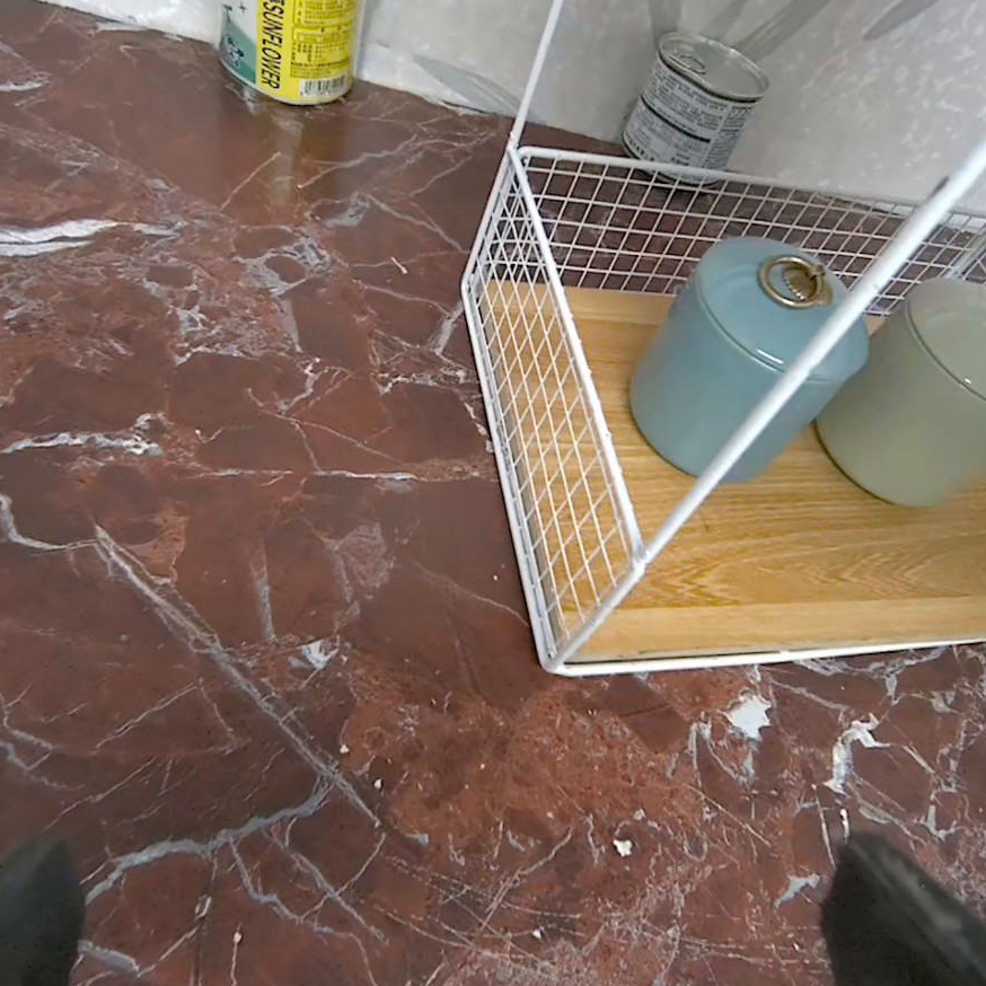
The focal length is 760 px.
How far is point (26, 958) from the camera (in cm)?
8.5
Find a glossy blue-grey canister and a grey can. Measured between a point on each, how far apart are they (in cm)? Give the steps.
Glossy blue-grey canister: at (762, 293), depth ≈ 30.0 cm
Grey can: at (701, 91), depth ≈ 46.5 cm
Offset in the image plane ≈ 15.0 cm
Depth offset = 46.5 − 30.0 = 16.5 cm
Straight-line distance = √(offset in the image plane² + depth offset²) = √(15.0² + 16.5²) = 22.3 cm
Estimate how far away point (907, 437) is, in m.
0.335
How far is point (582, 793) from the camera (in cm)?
27.0
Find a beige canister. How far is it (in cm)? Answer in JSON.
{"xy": [957, 387], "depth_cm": 31.1}
